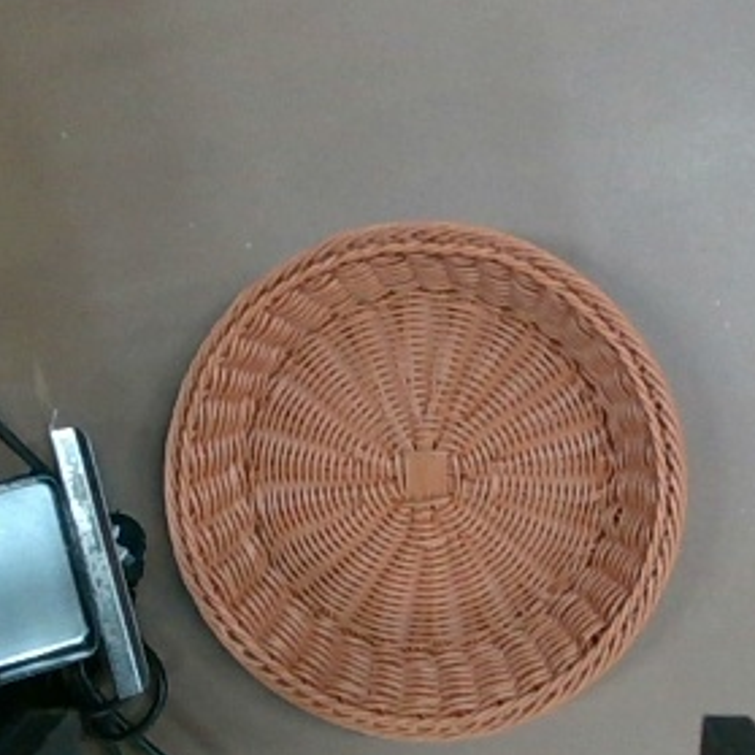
* **the woven basket est. width:** 28.9 centimetres.
